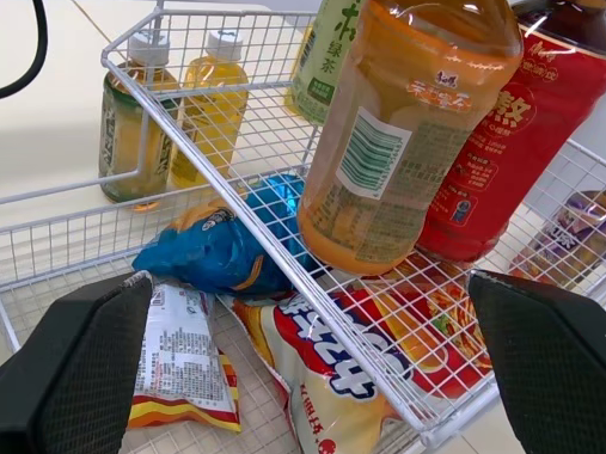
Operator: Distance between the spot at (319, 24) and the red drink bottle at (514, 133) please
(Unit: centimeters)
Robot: Approximately 15.0cm.
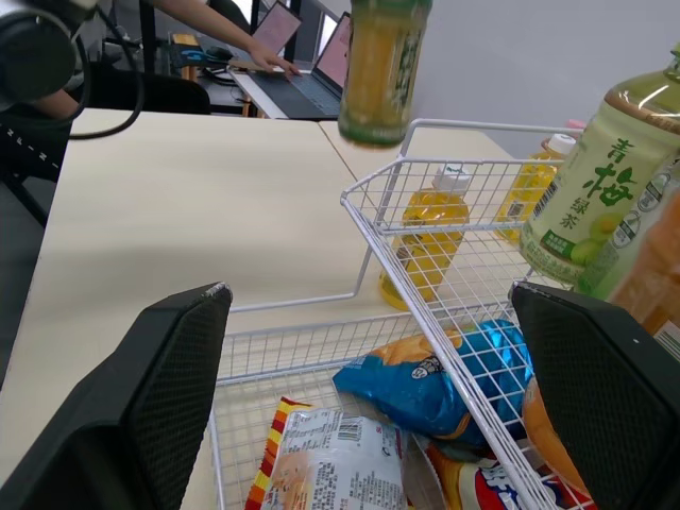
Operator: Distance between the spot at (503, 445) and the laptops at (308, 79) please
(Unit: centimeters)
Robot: Approximately 131.9cm.
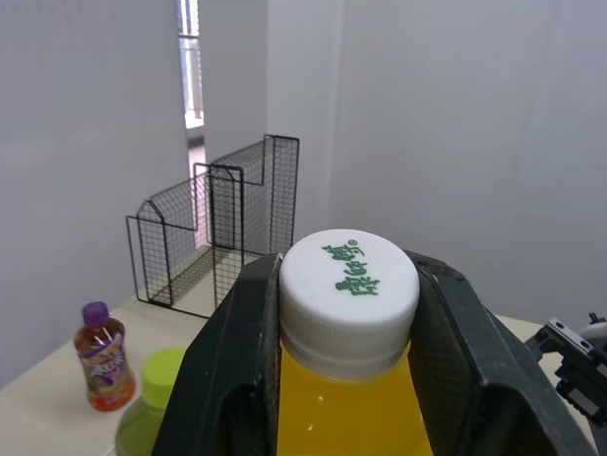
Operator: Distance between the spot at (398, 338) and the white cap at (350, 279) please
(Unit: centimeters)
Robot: Approximately 1.5cm.
